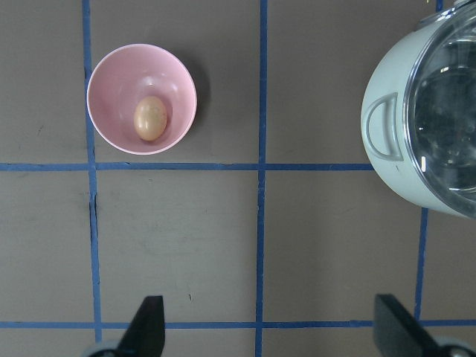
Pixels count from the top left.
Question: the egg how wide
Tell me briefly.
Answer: Something like 4.2 cm.

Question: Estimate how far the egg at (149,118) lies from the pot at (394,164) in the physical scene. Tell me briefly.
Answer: About 29.9 cm, straight-line.

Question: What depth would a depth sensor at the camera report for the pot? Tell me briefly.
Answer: Looks like 37.4 cm.

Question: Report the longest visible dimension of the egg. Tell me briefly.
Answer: Probably 6.0 cm.

